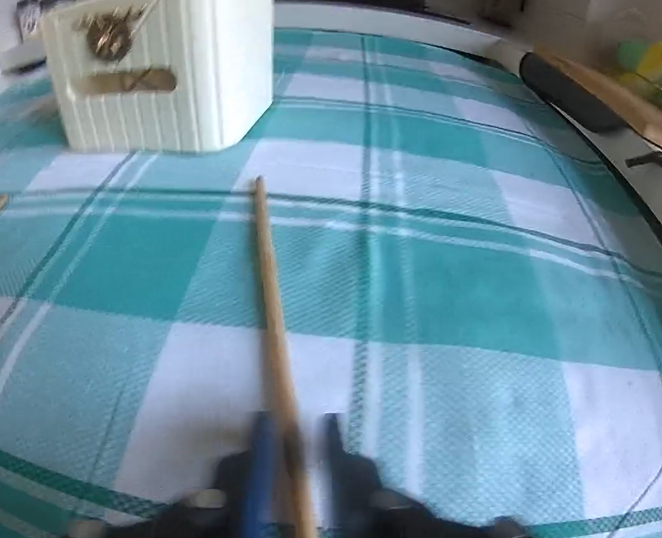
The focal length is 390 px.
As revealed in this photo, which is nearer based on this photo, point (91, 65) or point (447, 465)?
point (447, 465)

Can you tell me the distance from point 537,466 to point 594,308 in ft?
0.364

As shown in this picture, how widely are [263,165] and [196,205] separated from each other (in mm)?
59

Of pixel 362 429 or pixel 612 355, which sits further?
pixel 612 355

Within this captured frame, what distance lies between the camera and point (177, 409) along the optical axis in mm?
127

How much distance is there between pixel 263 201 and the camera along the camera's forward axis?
0.717 feet

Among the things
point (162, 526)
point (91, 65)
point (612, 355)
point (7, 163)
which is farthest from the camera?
point (7, 163)

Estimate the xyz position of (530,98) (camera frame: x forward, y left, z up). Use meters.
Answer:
(0.478, -0.292, 0.254)

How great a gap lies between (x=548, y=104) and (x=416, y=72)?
0.663 feet

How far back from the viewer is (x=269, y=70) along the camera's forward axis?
0.300 meters

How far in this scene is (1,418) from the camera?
0.109 metres

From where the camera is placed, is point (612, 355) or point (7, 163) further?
point (7, 163)

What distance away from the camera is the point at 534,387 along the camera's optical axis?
0.487 ft

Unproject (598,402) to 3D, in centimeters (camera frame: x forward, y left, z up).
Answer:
(14.4, -12.7, -5.7)

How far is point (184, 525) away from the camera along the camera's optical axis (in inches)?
2.39

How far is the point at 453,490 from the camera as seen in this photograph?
116 mm

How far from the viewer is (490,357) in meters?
0.157

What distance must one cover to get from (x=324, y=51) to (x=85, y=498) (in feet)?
1.848

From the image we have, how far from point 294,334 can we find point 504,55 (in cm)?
67.0

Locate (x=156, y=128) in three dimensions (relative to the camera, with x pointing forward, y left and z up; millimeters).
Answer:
(244, 119, 103)

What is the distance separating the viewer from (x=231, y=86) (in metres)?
0.238

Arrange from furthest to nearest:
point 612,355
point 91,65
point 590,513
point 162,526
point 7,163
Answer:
point 7,163 > point 91,65 > point 612,355 > point 590,513 > point 162,526

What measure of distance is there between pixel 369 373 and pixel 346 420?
0.022 m
